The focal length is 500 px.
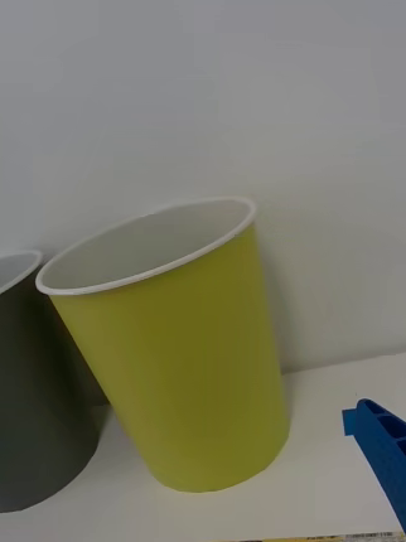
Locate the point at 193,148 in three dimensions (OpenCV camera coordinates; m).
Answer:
(-0.010, -0.127, 0.513)

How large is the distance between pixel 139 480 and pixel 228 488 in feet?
0.322

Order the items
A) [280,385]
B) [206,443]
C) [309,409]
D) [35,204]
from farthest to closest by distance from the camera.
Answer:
[35,204]
[309,409]
[280,385]
[206,443]

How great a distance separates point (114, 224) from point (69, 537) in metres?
0.315

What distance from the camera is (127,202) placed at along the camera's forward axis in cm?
54.5

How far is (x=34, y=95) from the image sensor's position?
51.5 centimetres

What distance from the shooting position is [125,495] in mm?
480

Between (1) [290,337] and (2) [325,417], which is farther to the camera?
(1) [290,337]

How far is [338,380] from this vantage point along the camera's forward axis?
554 millimetres

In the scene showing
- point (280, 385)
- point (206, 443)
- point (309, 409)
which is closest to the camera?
point (206, 443)

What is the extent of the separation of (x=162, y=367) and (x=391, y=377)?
0.272 m

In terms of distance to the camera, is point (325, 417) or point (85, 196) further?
point (85, 196)

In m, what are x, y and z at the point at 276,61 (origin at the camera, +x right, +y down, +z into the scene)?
(0.069, -0.199, 0.473)

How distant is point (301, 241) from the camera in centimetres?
53.5

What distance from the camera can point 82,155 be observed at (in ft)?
1.744

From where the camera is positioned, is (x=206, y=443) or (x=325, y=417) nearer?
(x=206, y=443)

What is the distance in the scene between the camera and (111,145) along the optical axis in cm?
52.3

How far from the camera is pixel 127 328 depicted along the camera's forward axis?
374 mm

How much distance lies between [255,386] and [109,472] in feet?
0.668

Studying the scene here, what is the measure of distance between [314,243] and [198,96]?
194mm

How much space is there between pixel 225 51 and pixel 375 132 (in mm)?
164

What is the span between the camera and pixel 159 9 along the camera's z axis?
0.471 metres

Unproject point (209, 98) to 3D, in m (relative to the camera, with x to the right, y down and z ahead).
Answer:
(0.006, -0.171, 0.493)
